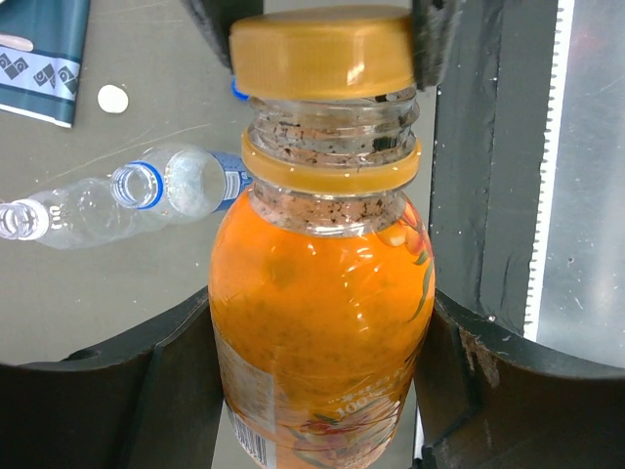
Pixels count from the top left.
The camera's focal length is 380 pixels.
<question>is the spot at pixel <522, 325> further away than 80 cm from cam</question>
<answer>No</answer>
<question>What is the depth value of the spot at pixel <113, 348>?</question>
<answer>7.7 cm</answer>
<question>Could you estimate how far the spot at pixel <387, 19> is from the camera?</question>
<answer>6.4 cm</answer>
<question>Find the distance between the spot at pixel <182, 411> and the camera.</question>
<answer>8.8 cm</answer>
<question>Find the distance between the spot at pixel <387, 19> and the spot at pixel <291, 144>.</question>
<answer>2.7 cm</answer>
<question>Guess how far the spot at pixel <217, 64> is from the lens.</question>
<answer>44.7 cm</answer>
